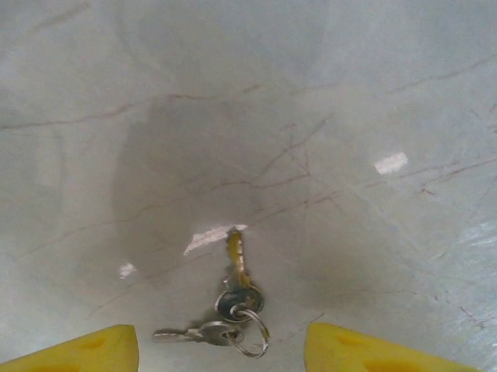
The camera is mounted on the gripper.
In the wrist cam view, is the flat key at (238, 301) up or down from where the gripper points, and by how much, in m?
0.004 m up.
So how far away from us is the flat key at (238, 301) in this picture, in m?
~0.101 m.
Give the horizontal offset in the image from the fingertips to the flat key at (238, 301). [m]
0.005 m to the right.
